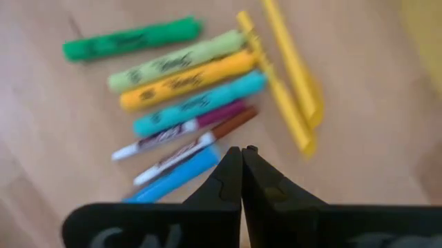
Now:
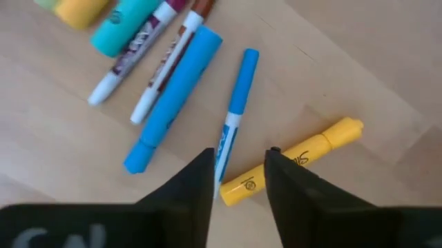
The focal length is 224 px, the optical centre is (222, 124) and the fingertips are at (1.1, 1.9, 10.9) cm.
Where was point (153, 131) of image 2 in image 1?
[146, 198]
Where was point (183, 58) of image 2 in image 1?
[189, 160]
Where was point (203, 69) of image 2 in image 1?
[199, 173]
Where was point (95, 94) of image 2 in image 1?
[119, 153]
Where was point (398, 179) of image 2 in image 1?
out of view
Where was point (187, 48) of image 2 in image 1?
[194, 155]
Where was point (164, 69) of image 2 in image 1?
[173, 160]
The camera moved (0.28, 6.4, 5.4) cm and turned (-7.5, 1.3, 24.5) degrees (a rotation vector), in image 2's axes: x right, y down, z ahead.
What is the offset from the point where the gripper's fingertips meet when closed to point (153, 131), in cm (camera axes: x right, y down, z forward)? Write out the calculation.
Same point in image 1: (146, 198)
Lens distortion: small
With the camera's turn undone = (146, 198) rotated by (7.5, -1.3, -24.5) degrees = (174, 192)
Shift in y = 192 - 131 = 61 px
Pixels from centre = 192 - 124 = 68 px
Depth = (focal length * move down - pixels from centre * move ahead) / shift = (224 * 6.4 - 68 * 5.4) / 61 = (1433.6 - 367.2) / 61 = 1066.4 / 61 = 17.5 cm
Right of the camera = (x - centre x) * depth / focal length = (153 - 222) * 17.5 / 224 = -5.4 cm
Down from the camera = (y - centre y) * depth / focal length = (131 - 124) * 17.5 / 224 = 0.5 cm
Offset = (right, down, depth) - fingertips = (-5.4, 0.5, 17.5) - (1.1, 1.9, 10.9) = (-6.5, -1.4, 6.6) cm
Would the fingertips close on that exact spot? no
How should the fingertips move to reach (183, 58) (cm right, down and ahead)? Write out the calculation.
Same point in image 1: (189, 160)
Lens distortion: small
With the camera's turn undone = (189, 160) rotated by (7.5, -1.3, -24.5) degrees = (196, 143)
Shift in y = 143 - 58 = 85 px
Pixels from centre = 143 - 124 = 19 px
Depth = (focal length * move down - pixels from centre * move ahead) / shift = (224 * 6.4 - 19 * 5.4) / 85 = (1433.6 - 102.6) / 85 = 1331 / 85 = 15.7 cm
Right of the camera = (x - centre x) * depth / focal length = (183 - 222) * 15.7 / 224 = -2.7 cm
Down from the camera = (y - centre y) * depth / focal length = (58 - 124) * 15.7 / 224 = -4.6 cm
Offset = (right, down, depth) - fingertips = (-2.7, -4.6, 15.7) - (1.1, 1.9, 10.9) = (-3.8, -6.5, 4.8) cm
Would the fingertips close on that exact spot? no
